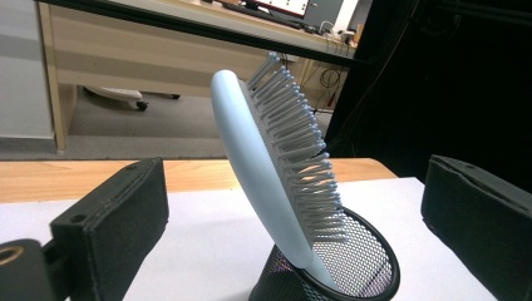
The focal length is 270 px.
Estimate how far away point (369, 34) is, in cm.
127.0
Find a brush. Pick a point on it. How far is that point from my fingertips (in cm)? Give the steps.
Where the fingertips would meet: pixel (289, 168), depth ≈ 11.4 cm
Brush: pixel (270, 134), depth ≈ 10.6 cm
Forward = object depth - fingertip depth = 10.6 - 11.4 = -0.8 cm
Right of the fingertips ≈ -0.8 cm
Down from the fingertips ≈ -1.4 cm
Distance = sqrt(forward^2 + right^2 + down^2) = sqrt((-0.8)^2 + (-0.8)^2 + (-1.4)^2) = 1.8 cm
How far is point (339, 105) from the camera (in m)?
1.456
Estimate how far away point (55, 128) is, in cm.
117.9
